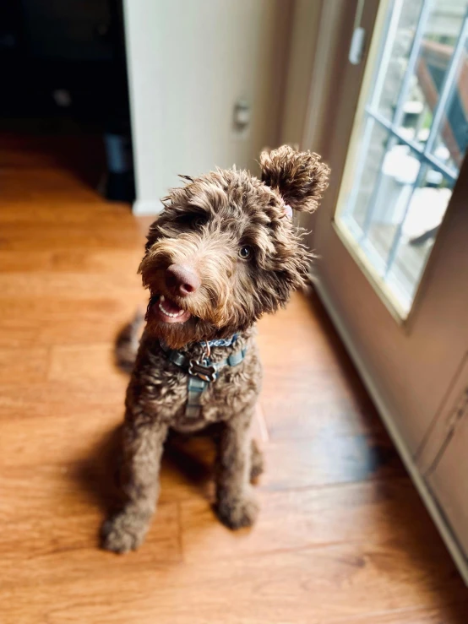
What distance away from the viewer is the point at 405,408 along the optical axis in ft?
4.40

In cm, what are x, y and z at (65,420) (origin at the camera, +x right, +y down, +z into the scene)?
(-48, 31, 135)

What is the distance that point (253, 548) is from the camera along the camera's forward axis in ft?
3.67

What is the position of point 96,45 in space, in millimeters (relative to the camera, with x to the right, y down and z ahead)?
(-871, -1694, 3018)

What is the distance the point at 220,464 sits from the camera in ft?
3.73

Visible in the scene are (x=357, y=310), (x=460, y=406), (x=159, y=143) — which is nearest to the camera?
(x=460, y=406)

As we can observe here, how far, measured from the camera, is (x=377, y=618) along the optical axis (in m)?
1.02

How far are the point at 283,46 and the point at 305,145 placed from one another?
19.9 inches

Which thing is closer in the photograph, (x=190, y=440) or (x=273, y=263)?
(x=273, y=263)

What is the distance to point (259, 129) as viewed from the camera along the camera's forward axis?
222 cm

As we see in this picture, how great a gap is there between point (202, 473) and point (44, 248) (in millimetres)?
1287

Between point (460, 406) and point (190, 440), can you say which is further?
point (190, 440)

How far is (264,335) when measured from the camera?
1698 millimetres

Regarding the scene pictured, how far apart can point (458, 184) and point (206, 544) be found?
100 cm

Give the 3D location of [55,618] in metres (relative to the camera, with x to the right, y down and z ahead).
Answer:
(-0.37, 0.63, 0.98)

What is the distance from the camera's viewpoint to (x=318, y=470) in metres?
1.29

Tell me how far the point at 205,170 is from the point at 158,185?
24 cm

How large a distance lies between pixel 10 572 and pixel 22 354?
2.27 feet

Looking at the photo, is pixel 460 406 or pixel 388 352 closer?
pixel 460 406

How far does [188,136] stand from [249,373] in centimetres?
155

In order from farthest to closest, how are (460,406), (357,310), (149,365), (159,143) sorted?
1. (159,143)
2. (357,310)
3. (460,406)
4. (149,365)

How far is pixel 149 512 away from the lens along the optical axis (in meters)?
1.12

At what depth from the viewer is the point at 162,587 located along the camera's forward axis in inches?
41.0
